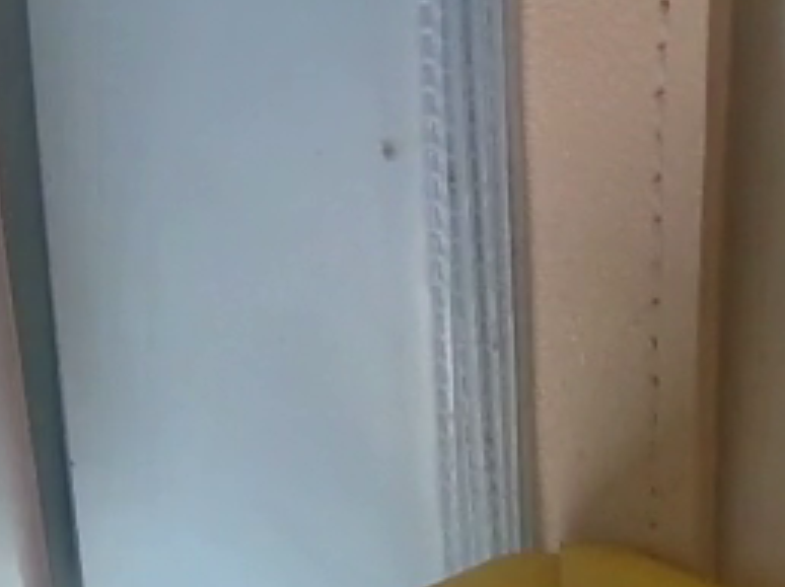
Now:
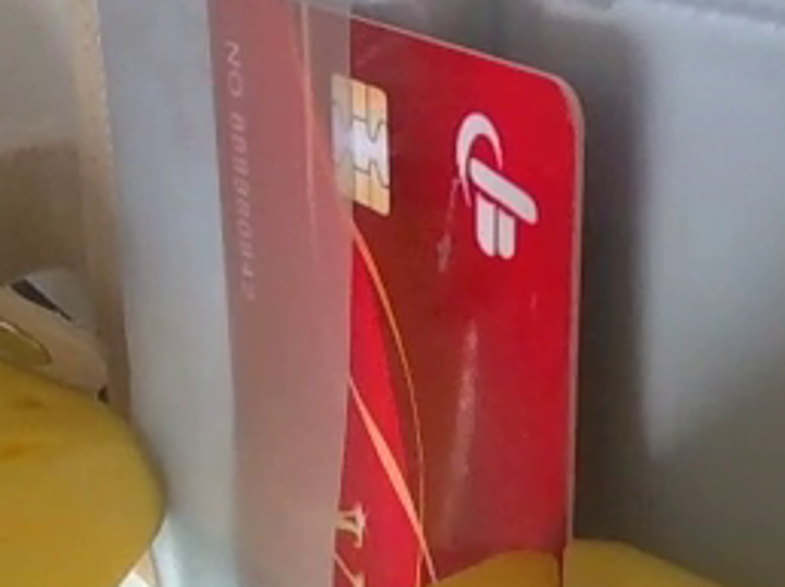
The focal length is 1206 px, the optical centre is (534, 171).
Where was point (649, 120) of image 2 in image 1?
out of view
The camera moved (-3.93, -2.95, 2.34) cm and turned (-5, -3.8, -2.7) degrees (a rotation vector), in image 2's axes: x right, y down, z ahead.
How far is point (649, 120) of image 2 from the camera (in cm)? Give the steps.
Match in image 1: out of view, so can't triangulate
Depth by eye ≈ 8.6 cm
